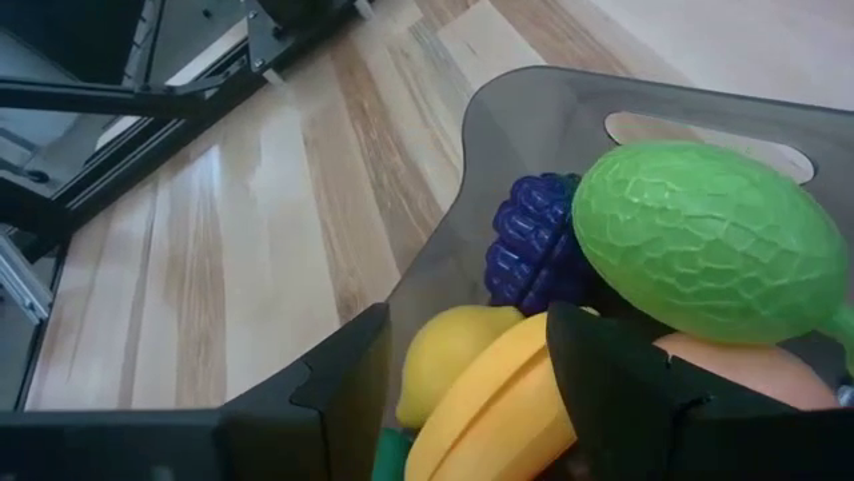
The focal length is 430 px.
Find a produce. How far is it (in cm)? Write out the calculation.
Position in the image: (713, 242)
Edges: (702, 337), (741, 155)
Size in pixels = √((741 − 702)² + (337 − 155)²) = 186 px
Physical size ≈ 4.7 cm
Distance = focal length × physical size ÷ size in pixels = 430 × 4.7 ÷ 186 = 10.9 cm
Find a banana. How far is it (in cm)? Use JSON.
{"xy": [497, 433], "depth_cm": 12.4}
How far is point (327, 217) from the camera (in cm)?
29.1
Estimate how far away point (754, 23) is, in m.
0.208
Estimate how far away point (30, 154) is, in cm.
340.2
